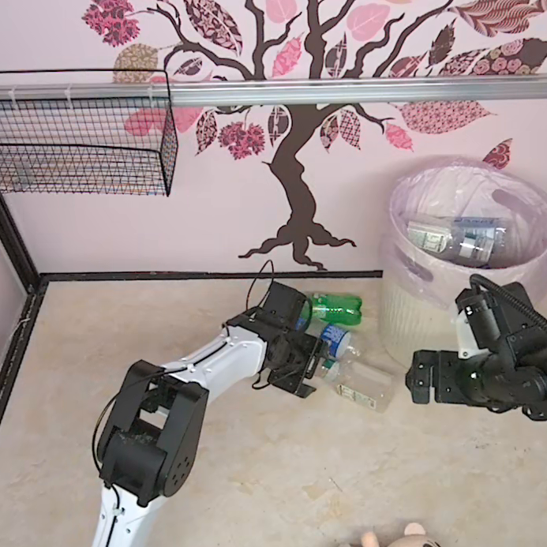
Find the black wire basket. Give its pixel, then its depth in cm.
(39, 128), 95.1 cm
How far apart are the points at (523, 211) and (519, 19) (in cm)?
29.7
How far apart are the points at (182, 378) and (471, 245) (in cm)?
59.0
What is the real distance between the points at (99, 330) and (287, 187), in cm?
47.2
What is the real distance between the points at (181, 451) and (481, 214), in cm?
72.2
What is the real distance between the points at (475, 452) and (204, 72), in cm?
78.0
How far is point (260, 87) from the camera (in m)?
0.952
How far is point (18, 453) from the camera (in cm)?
97.2
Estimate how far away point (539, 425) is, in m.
1.007
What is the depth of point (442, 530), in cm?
88.0
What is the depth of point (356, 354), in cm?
104.8
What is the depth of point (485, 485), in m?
0.936
